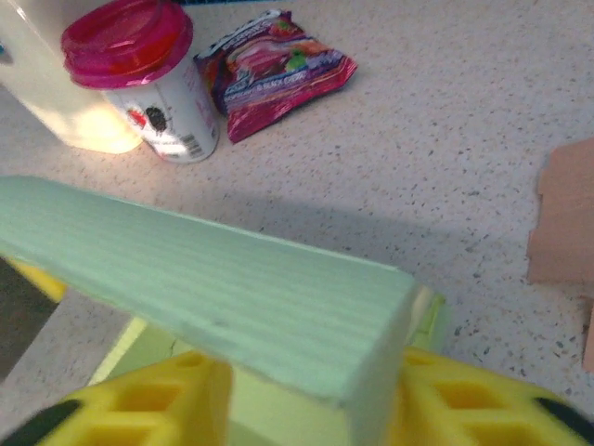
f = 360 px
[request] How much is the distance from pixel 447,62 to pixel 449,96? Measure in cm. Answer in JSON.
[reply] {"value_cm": 4.7}
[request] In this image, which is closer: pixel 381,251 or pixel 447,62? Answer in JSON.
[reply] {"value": "pixel 381,251"}
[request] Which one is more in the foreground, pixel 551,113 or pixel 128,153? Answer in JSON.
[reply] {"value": "pixel 551,113"}
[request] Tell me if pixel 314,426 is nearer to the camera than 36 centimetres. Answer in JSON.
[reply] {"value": true}
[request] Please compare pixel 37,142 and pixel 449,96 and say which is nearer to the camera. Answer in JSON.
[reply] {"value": "pixel 449,96"}
